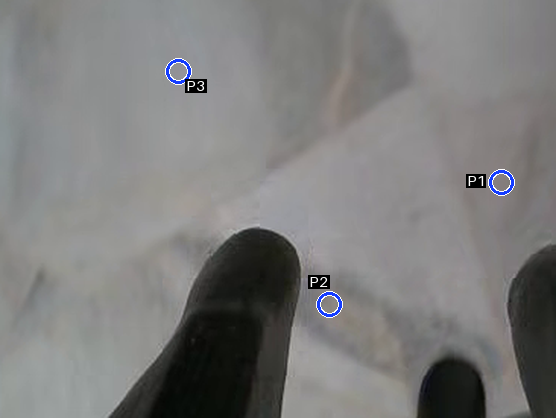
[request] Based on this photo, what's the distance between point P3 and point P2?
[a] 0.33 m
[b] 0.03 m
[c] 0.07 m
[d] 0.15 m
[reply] [a]
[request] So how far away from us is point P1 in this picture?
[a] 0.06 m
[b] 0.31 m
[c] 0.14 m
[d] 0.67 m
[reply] [d]
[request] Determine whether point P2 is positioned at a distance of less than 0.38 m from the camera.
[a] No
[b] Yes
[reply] [a]
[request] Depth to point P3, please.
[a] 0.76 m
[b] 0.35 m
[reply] [a]
